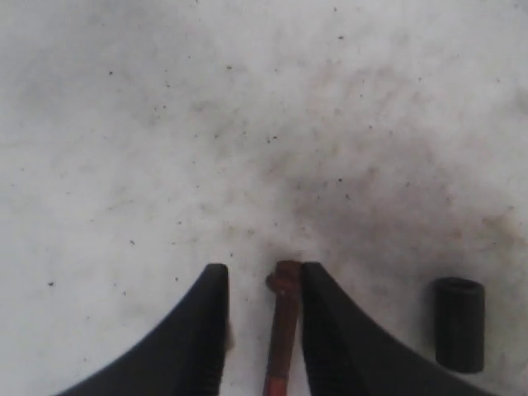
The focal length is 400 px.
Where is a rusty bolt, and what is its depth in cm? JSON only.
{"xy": [282, 331], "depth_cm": 16.9}
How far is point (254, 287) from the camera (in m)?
0.174
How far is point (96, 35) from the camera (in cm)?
16.9
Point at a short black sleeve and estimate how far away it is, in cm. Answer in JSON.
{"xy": [459, 324], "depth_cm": 15.7}
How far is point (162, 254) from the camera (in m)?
0.174
